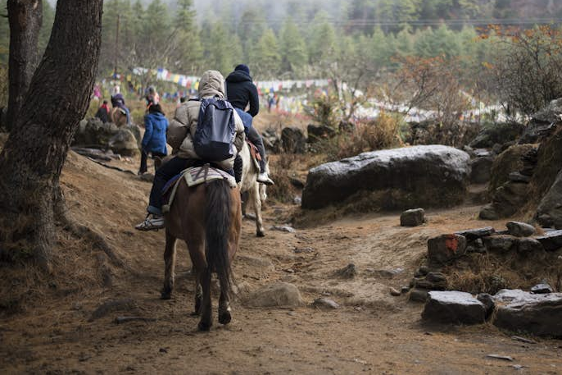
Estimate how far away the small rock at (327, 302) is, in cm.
679.7
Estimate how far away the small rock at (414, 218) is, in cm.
979.7
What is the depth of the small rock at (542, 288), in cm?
643.8
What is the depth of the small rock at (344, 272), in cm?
791.0
